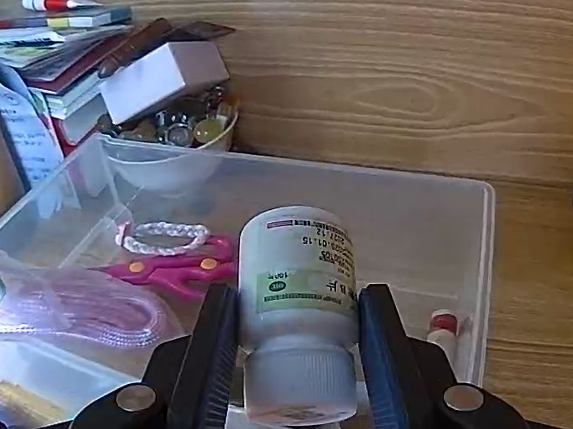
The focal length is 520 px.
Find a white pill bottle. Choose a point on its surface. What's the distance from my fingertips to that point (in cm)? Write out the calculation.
Where the fingertips would meet: at (297, 317), depth ≈ 12.9 cm
White pill bottle: at (299, 297), depth ≈ 10.9 cm
Ahead = object depth - fingertip depth = 10.9 - 12.9 = -2.0 cm
Right of the fingertips ≈ 0.0 cm
Down from the fingertips ≈ -1.0 cm
Straight-line distance = √(ahead² + right² + down²) = √((-2.0)² + 0.0² + (-1.0)²) = 2.2 cm
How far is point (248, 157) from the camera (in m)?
0.295
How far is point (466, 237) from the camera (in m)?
0.272
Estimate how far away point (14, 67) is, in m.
0.302
